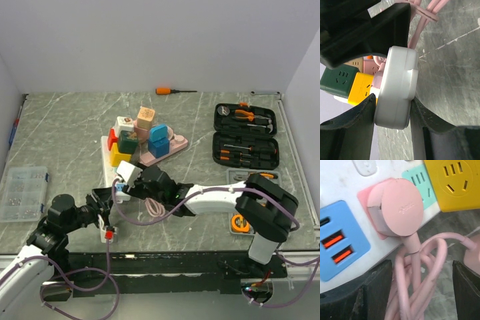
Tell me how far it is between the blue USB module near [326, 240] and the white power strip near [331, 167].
That's roughly 0.041 metres.
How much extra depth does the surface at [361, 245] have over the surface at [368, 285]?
Depth difference is 0.023 metres.
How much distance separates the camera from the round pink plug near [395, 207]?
Around 0.114 metres.
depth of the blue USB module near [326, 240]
I'd say 0.105 metres.
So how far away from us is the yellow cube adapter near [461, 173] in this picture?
Looks like 0.134 metres.
